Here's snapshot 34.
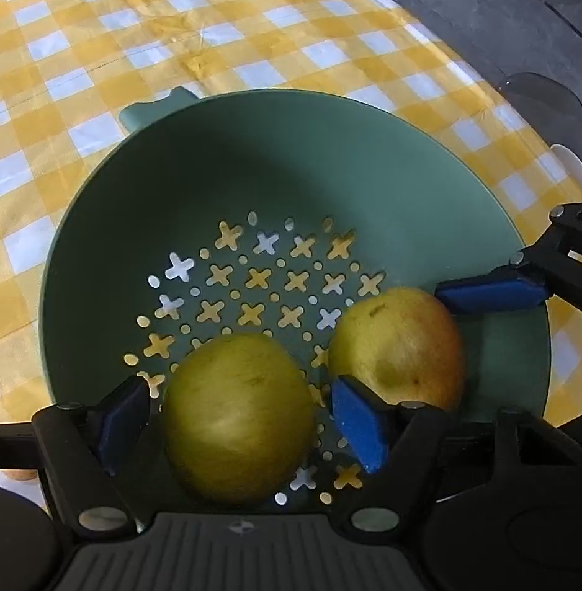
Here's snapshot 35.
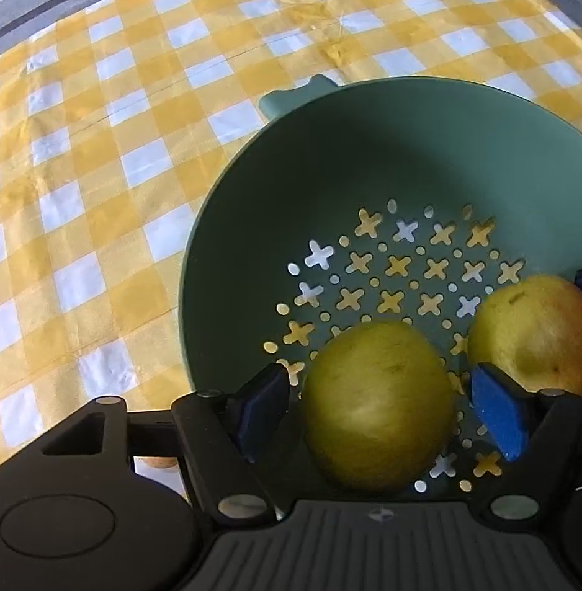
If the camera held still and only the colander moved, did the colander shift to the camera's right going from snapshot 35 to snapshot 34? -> no
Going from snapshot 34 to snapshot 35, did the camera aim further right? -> no
